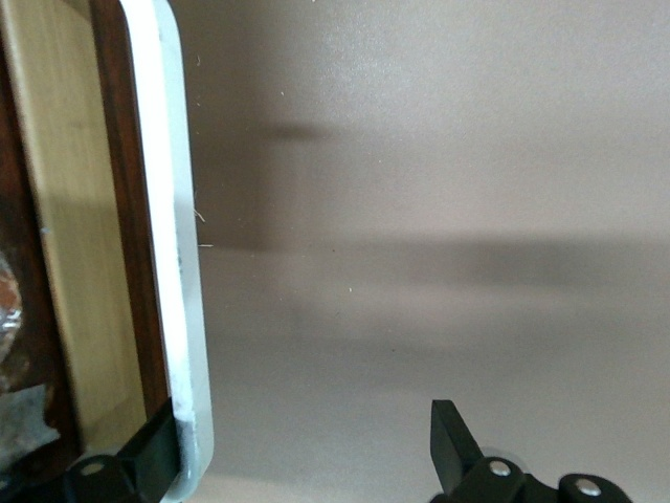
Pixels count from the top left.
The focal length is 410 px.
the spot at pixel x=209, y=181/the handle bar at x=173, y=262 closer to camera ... The handle bar at x=173, y=262.
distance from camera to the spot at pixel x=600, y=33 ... 0.210 meters.
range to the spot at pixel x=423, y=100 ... 0.233 meters.
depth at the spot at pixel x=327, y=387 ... 0.292 meters.
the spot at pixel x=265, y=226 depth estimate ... 0.269 meters.
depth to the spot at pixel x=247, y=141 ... 0.256 meters.
